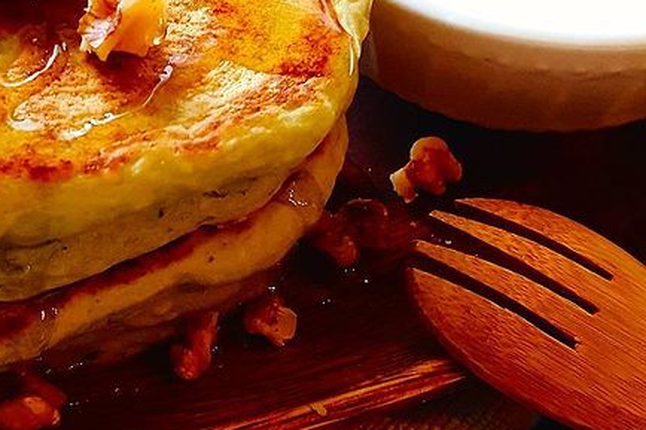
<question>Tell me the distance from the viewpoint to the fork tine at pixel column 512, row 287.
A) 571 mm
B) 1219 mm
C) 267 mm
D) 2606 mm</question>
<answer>C</answer>
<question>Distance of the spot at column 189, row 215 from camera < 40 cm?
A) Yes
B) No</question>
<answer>A</answer>
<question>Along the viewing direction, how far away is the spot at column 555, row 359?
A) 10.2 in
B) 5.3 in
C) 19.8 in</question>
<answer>A</answer>
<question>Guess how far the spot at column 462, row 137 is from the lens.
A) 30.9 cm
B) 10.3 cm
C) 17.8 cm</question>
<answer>A</answer>
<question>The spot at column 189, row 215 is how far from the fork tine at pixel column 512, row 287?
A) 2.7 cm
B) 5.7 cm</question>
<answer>B</answer>
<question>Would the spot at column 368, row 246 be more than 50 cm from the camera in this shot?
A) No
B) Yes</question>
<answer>A</answer>
